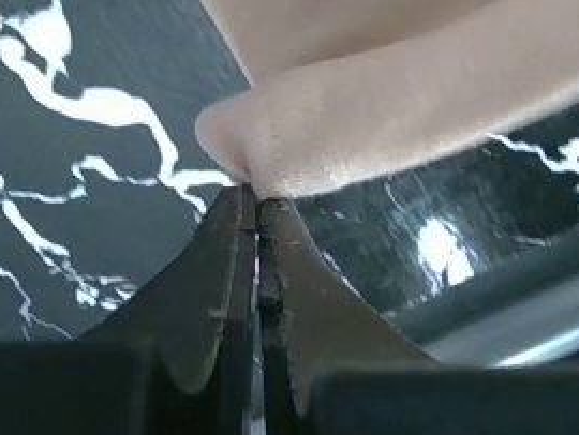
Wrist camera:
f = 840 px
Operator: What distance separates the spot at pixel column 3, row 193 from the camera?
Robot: 0.245 metres
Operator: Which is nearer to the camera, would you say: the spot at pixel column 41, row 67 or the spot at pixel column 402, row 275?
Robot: the spot at pixel column 41, row 67
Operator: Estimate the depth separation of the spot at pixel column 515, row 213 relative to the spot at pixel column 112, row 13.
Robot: 0.052 metres
